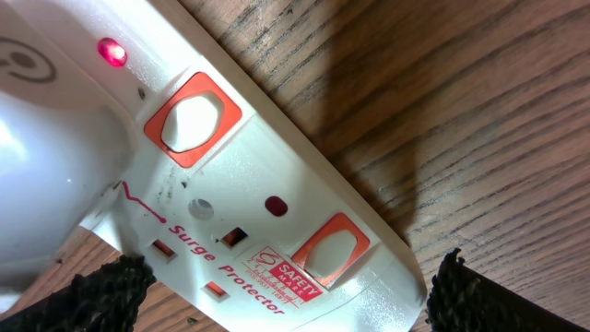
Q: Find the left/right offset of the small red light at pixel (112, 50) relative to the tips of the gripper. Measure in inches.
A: Left by 1.6 inches.
